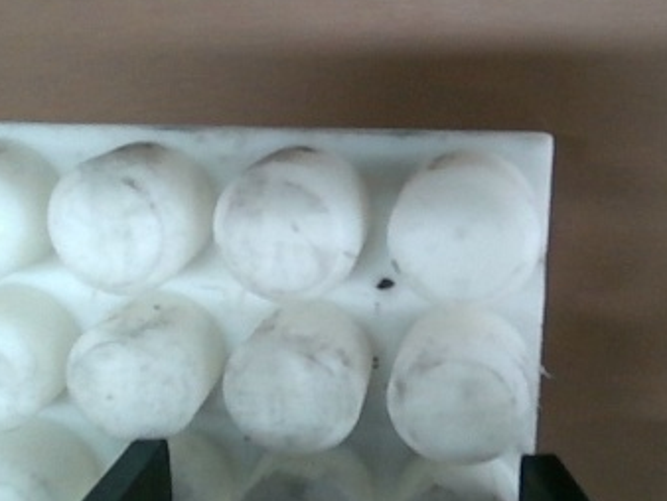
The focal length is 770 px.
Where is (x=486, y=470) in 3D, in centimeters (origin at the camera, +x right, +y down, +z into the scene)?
(3.0, 4.3, 15.2)

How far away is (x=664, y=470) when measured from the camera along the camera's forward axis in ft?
0.535

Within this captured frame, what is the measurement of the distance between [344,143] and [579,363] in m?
0.069

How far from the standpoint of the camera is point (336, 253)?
0.135m

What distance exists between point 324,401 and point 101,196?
55 millimetres

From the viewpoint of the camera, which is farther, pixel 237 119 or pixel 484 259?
pixel 237 119

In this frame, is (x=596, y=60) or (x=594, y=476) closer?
(x=596, y=60)

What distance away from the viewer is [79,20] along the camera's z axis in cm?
15.8

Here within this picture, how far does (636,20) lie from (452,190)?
50 mm

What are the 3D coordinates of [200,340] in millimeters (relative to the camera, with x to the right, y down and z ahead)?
(-26, 17, 155)

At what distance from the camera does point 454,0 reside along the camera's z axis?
5.60 inches

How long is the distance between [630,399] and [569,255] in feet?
0.114

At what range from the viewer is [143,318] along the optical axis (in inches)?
6.00

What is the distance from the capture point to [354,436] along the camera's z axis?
0.537 ft

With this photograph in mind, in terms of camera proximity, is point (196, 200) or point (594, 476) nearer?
point (196, 200)

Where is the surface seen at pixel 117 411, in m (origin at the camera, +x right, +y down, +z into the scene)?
(-0.040, 0.030, 0.151)

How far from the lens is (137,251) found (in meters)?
0.139

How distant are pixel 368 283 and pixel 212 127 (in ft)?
0.150

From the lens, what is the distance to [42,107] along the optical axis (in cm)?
16.6

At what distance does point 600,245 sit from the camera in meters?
0.151

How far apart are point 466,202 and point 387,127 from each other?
31 mm
